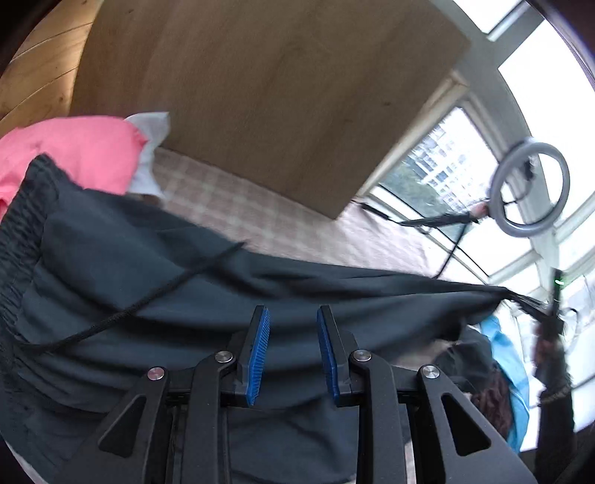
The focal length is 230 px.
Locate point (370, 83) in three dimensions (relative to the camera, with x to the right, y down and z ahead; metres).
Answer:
(0.097, -0.218, 0.225)

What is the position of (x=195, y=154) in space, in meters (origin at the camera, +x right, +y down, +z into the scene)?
(-0.147, -0.144, 0.293)

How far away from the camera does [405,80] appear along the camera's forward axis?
0.709 feet

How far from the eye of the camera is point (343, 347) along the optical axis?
3.32 inches

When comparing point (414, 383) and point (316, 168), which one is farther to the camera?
point (316, 168)

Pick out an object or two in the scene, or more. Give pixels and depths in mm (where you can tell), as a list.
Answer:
- black drawstring (147, 299)
- wooden cabinet (260, 93): 238 mm
- brown garment (491, 402)
- checked bedcover (238, 209): 286 mm

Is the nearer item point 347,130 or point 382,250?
point 347,130

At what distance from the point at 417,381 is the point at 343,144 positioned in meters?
0.303

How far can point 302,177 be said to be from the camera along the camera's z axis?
330mm

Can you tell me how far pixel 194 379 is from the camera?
2.42 inches

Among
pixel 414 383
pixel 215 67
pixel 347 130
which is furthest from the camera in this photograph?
pixel 347 130

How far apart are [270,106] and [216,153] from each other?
104 mm

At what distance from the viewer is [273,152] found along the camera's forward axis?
0.301m

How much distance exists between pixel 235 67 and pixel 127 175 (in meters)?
0.183

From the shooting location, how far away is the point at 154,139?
0.737 ft

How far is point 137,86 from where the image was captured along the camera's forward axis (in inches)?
7.73

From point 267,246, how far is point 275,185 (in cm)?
11.2

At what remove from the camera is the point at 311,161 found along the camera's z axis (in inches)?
12.28
